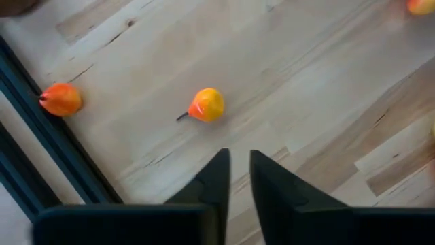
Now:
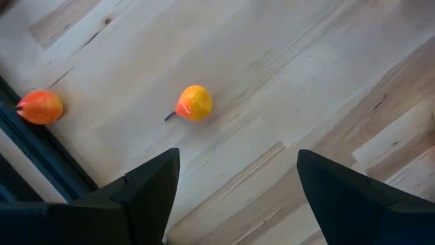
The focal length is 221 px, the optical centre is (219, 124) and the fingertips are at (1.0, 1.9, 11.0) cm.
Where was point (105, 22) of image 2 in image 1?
[128, 24]
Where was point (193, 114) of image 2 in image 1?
[206, 115]
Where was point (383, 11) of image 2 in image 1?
[388, 31]
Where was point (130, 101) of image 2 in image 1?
[144, 100]
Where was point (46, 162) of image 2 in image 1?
[61, 153]
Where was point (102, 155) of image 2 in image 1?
[113, 149]
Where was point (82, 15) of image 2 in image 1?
[107, 16]
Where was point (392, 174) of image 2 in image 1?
[392, 185]
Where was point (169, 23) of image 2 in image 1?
[187, 29]
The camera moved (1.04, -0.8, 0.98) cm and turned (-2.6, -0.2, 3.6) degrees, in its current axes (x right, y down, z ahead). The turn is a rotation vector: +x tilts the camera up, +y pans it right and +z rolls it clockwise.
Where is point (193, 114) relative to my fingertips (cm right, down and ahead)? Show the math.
In image 1: (206, 115)
Lens distortion: small
Corrected for the turn = (206, 115) rotated by (2.6, 0.2, -3.6) degrees = (206, 106)
Shift in x = 206 − 193 = 13 px
Pixels from centre = 206 − 219 = -13 px
Depth = (focal length × move right − pixels from centre × move ahead) / shift = (221 × 1.04 − (-13) × 0.98) / 13 = (229.84 − (-12.74)) / 13 = 242.58 / 13 = 18.7 cm
Right of the camera = (x − centre x) × depth / focal length = (193 − 219) × 18.7 / 221 = -2.2 cm
Down from the camera = (y − centre y) × depth / focal length = (114 − 124) × 18.7 / 221 = -0.8 cm
Offset = (right, down, depth) − fingertips = (-2.2, -0.8, 18.7) − (1.0, 1.9, 11.0) = (-3.2, -2.7, 7.7) cm
Between the fingers? no
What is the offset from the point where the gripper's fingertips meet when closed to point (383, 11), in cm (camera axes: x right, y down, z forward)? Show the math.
In image 1: (388, 31)
Lens distortion: small
Corrected for the turn = (388, 31) rotated by (2.6, 0.2, -3.6) degrees = (386, 8)
Shift in x = 386 − 383 = 3 px, too small to triangulate
Depth by eye ≈ 20.4 cm
Right of the camera ≈ 15.4 cm
Down from the camera ≈ -10.6 cm
Offset = (right, down, depth) − fingertips = (15.4, -10.6, 20.4) − (1.0, 1.9, 11.0) = (14.4, -12.5, 9.4) cm
Between the fingers? no
